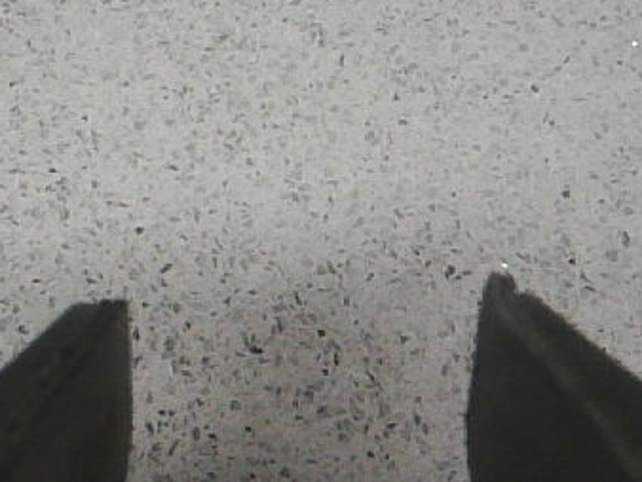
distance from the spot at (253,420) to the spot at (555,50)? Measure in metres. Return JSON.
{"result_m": 0.139}
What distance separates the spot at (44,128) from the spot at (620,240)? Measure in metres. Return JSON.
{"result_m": 0.165}
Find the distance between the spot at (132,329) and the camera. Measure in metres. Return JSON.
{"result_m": 0.249}
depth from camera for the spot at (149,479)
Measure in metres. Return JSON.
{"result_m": 0.241}
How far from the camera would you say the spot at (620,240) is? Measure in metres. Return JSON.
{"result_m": 0.262}
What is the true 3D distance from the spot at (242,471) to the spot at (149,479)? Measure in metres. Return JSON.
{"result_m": 0.023}
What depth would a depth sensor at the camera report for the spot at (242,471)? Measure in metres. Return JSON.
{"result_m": 0.242}
